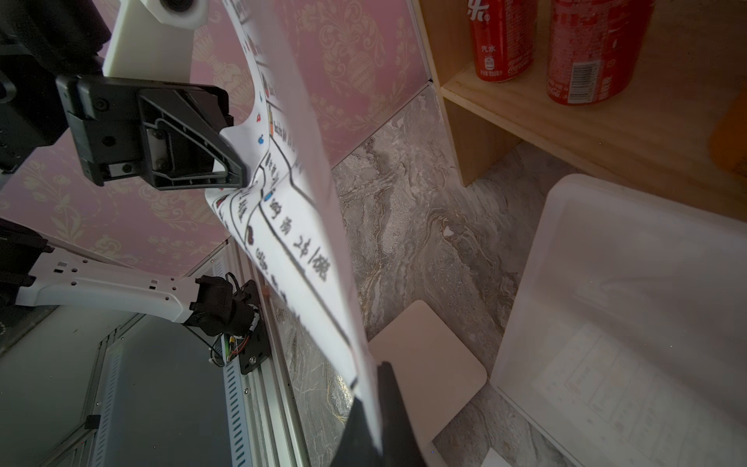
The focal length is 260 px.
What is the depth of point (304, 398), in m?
0.459
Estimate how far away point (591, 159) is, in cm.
22.5
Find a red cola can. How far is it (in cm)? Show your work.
Pixel: (504, 20)
Opposite edges: (472, 41), (534, 41)
Size in pixels = 534 - 472 = 62 px
Real size ≈ 6.4 cm
Distance from the camera = focal length · real size / size in pixels = 260 · 6.4 / 62 = 26.8 cm
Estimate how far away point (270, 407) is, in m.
0.477
